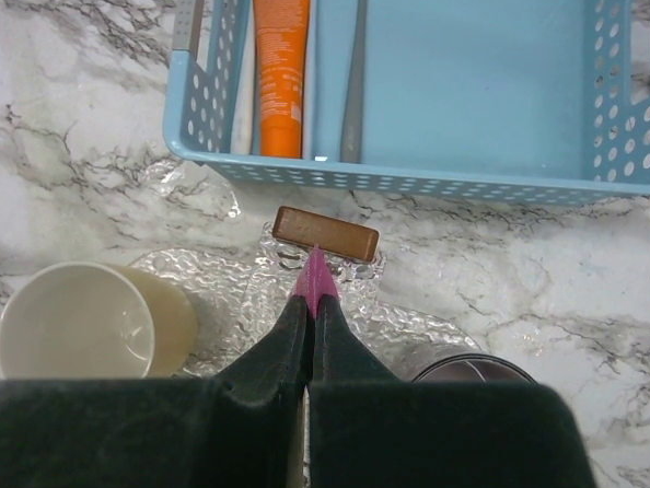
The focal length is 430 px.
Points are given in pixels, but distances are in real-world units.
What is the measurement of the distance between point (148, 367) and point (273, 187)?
0.162 m

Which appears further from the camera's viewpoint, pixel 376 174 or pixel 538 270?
pixel 538 270

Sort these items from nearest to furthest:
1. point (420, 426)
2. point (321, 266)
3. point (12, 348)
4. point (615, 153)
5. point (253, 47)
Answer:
point (420, 426)
point (321, 266)
point (12, 348)
point (615, 153)
point (253, 47)

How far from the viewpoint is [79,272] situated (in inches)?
8.96

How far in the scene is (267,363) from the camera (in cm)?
8.7

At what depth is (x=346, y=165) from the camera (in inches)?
9.48

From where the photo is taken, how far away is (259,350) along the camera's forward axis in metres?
0.095

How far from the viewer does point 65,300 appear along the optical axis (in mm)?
242

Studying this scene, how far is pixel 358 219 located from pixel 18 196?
0.262m

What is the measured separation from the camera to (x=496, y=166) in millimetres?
319

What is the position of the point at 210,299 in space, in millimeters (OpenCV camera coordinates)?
(-84, 41, 318)

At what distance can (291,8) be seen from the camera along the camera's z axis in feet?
1.075

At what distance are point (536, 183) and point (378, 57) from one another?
6.52 inches

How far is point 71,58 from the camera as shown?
0.344 metres

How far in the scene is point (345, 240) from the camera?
0.242 metres

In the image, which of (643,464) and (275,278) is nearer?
(275,278)

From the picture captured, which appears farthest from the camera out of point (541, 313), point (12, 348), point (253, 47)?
point (253, 47)

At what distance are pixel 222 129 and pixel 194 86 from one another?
5.0 centimetres

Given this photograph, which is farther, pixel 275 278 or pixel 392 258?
pixel 392 258

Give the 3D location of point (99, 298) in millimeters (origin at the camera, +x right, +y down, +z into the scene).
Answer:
(-143, 34, 273)

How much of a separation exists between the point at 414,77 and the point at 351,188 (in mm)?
101

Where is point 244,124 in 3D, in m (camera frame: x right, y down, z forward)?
(-0.060, -0.090, 0.325)

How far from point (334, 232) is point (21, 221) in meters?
0.254
